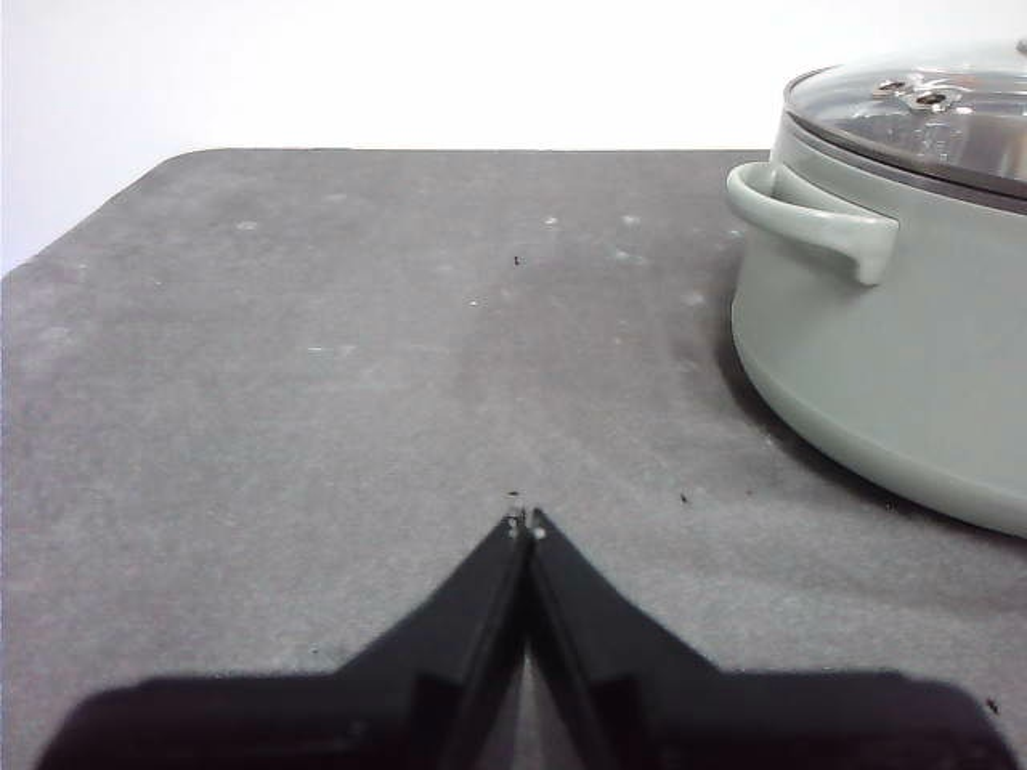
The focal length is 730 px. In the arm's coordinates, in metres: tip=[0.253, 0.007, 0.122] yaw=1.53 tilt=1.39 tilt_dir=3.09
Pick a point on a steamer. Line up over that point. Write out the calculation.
Steamer: pixel (897, 320)
Spot straight below the gripper: below the picture
Offset right in the picture ≈ 0.132 m
Offset up in the picture ≈ 0.132 m
Picture right, in the arm's axes = (cos(yaw), sin(yaw)) = (cos(1.53), sin(1.53)) = (0.041, 0.999)
Picture up, in the arm's axes = (-sin(yaw), cos(yaw)) = (-0.999, 0.041)
Move = offset right * picture right + offset up * picture up = 0.132 * (0.041, 0.999) + 0.132 * (-0.999, 0.041) = (-0.126, 0.137) m
Goal = tip + move = (0.253, 0.007) + (-0.126, 0.137) = (0.127, 0.144) m
Distance to move = sqrt((-0.126)^2 + 0.137^2) = 0.186 m
Lined up to begin with (within 0.02 m)? 0.186 >= 0.02, so no
